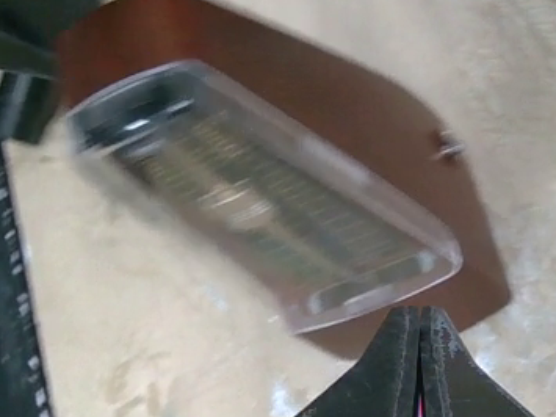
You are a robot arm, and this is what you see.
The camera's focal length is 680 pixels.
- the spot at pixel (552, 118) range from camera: 31 centimeters
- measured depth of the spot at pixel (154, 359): 39 centimeters
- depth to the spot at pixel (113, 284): 42 centimeters
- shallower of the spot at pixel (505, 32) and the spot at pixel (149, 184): the spot at pixel (149, 184)
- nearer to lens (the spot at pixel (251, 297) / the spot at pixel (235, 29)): the spot at pixel (235, 29)
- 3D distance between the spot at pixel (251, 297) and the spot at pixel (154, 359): 7 centimeters
